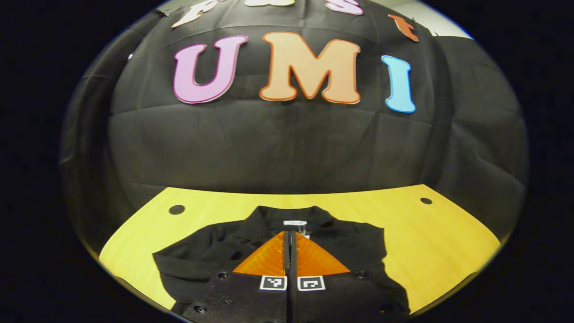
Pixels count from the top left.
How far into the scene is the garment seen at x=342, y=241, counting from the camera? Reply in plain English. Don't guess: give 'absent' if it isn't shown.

In this image, the depth of the garment seen at x=342, y=241 is roughly 26 cm.

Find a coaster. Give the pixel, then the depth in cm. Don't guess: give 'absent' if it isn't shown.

absent

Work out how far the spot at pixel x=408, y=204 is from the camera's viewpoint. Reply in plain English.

The image puts the spot at pixel x=408, y=204 at a depth of 40 cm.

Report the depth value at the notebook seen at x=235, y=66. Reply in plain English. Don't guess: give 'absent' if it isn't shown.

absent

